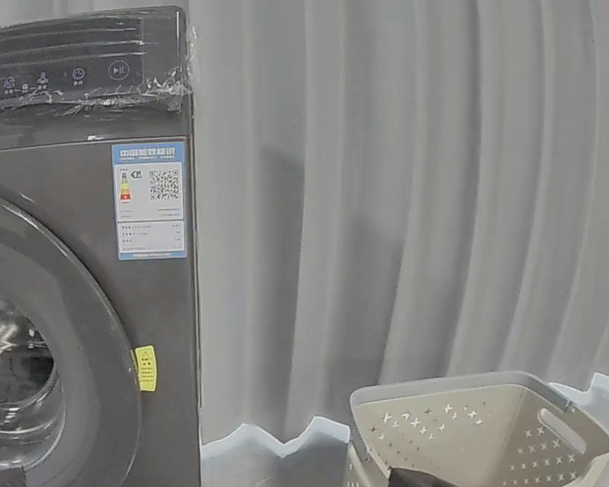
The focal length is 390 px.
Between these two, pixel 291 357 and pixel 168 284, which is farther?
pixel 291 357

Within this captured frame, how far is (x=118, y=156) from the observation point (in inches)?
12.61

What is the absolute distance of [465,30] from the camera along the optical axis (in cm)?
81.7

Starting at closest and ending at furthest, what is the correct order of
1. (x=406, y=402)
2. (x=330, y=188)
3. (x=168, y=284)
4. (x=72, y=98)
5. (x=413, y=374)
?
(x=72, y=98) < (x=168, y=284) < (x=406, y=402) < (x=330, y=188) < (x=413, y=374)

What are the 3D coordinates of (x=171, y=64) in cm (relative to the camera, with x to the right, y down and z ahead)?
(-10.9, -16.1, 31.3)

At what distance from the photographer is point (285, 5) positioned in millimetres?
723

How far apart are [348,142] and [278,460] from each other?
0.758 metres

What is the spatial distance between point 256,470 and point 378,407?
0.419 m

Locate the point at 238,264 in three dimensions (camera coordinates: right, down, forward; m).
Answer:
(-0.141, 0.045, 0.836)

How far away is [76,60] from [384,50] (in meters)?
0.669

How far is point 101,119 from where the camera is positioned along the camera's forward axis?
0.309 metres

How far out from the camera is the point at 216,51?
2.308 feet

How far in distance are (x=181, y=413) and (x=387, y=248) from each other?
0.612m

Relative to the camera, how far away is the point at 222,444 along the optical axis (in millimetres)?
901

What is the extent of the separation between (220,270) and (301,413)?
1.435ft

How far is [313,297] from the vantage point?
0.882 m

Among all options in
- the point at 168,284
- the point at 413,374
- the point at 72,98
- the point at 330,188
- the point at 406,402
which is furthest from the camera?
the point at 413,374

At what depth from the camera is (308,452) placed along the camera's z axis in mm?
913

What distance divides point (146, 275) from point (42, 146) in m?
0.158

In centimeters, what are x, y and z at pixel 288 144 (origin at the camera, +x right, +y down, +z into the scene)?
(-2.8, -20.0, 79.2)

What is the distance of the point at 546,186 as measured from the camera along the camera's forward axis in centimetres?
94.0

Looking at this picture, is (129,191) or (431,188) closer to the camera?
(129,191)

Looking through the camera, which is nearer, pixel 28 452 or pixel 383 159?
pixel 28 452
